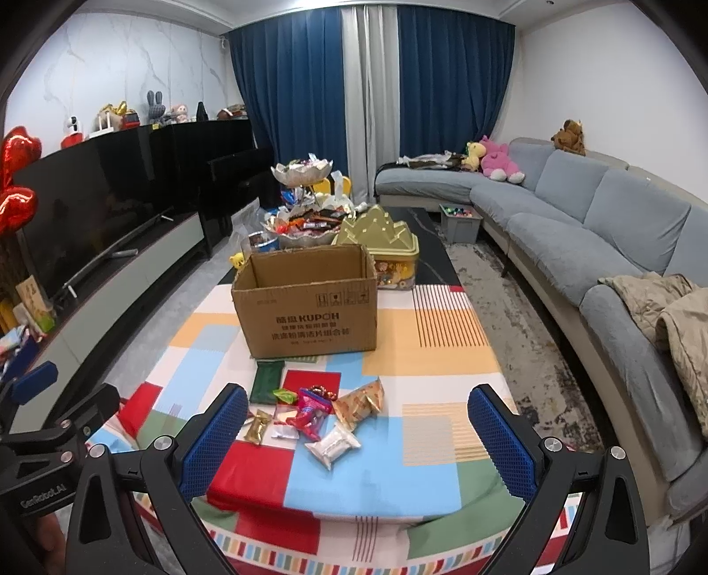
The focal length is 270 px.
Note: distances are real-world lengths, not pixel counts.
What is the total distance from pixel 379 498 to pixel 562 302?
3.248ft

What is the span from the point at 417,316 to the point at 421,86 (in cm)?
270.2

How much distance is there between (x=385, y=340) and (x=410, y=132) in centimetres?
262.9

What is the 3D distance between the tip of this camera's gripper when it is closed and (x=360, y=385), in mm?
320

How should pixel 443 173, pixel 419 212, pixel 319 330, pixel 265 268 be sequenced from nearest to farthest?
1. pixel 319 330
2. pixel 265 268
3. pixel 419 212
4. pixel 443 173

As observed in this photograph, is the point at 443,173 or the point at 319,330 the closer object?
the point at 319,330

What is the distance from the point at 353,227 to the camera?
618 mm

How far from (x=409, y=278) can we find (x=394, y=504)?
490 mm

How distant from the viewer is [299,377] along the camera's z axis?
0.450 metres

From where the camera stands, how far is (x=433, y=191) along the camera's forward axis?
1.898 meters

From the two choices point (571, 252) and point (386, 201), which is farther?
point (386, 201)

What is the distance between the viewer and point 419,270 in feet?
2.410

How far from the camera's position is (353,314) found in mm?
435

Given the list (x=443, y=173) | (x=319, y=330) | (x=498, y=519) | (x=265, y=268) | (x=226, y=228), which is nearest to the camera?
(x=498, y=519)

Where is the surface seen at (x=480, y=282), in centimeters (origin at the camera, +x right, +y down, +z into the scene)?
(68.1, -12.3, 141.3)

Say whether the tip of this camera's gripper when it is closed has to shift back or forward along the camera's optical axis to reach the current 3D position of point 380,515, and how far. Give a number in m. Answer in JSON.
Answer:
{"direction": "forward", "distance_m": 0.130}

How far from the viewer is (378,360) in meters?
0.478

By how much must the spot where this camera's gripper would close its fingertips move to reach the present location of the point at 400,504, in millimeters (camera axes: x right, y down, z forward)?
(51, 211, 140)

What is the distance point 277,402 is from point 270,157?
2.815m

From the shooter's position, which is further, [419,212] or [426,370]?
[419,212]

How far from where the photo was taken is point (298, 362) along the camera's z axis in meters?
0.480

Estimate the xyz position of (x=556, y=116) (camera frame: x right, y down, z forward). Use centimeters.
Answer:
(176.6, -167.8, 149.9)

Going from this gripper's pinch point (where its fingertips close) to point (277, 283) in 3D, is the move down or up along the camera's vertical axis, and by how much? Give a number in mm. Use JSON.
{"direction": "up", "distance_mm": 80}

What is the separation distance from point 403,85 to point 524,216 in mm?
2000

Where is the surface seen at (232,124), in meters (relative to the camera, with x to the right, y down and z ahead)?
(-1.227, -1.760, 2.024)

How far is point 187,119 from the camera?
5.078ft

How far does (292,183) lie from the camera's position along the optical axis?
2.470ft
